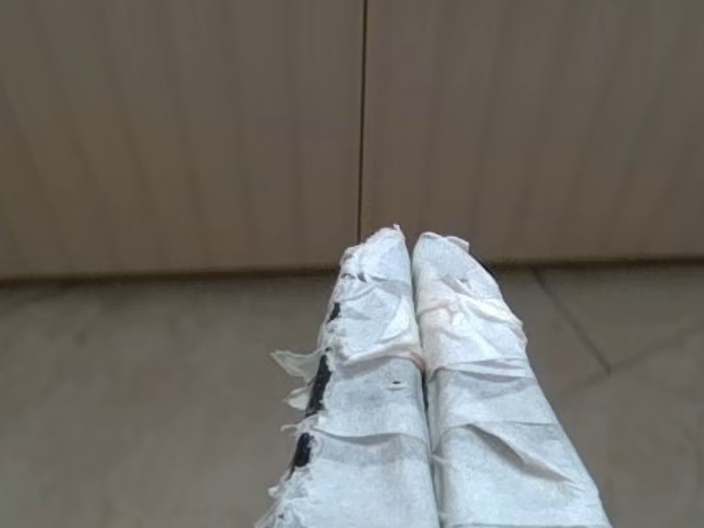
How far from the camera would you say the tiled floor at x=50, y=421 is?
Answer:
31.8 in
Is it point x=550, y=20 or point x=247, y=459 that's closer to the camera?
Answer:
Point x=550, y=20
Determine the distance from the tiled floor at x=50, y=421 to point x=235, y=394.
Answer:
7.1 in
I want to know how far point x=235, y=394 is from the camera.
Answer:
32.7 in
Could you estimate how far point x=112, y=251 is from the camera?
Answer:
32.6 in
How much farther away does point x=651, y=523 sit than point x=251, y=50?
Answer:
4.3 in
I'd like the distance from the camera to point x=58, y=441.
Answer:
31.2 in
